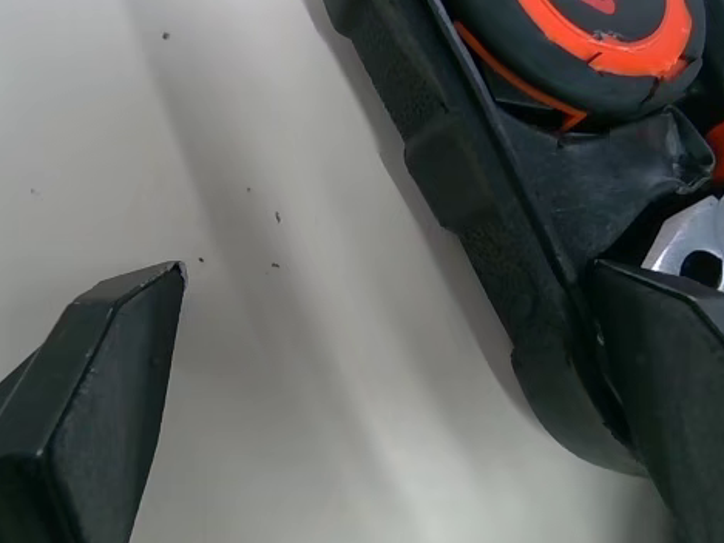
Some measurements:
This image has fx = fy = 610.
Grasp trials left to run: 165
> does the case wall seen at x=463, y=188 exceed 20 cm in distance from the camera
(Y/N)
N
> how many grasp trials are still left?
165 trials
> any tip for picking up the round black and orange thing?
grip its sides, lift straight up
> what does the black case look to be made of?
It looks like molded black plastic.
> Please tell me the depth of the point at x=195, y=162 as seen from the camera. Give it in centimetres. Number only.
10.6
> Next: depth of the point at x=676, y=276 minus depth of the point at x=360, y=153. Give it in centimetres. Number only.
-3.1
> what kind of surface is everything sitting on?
a plain, pale, smooth surface with a few dark specks
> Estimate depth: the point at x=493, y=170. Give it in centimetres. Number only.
9.6
